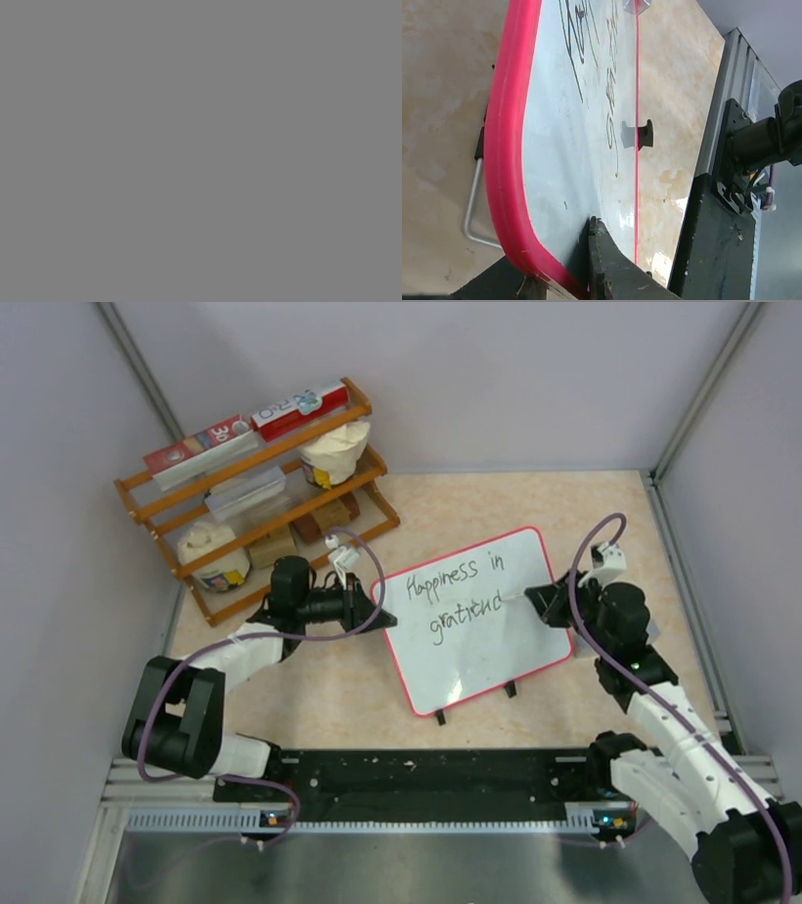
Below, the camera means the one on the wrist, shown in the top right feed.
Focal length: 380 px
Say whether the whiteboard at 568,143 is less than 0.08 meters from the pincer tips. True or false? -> true
